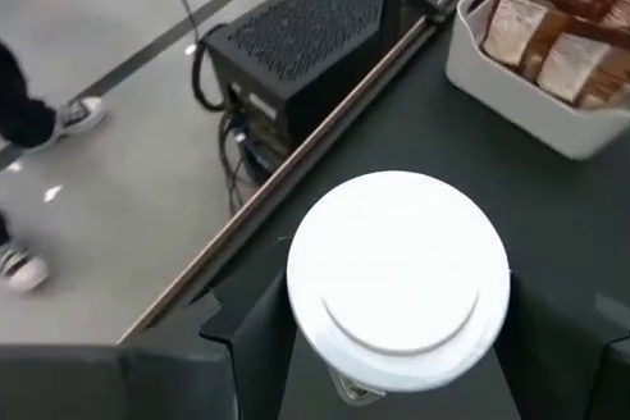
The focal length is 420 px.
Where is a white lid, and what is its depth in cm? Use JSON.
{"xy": [400, 268], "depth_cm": 8.6}
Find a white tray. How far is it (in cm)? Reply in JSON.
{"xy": [575, 131], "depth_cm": 38.3}
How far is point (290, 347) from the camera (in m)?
0.092
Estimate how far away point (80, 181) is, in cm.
132.1
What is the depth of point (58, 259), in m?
1.194
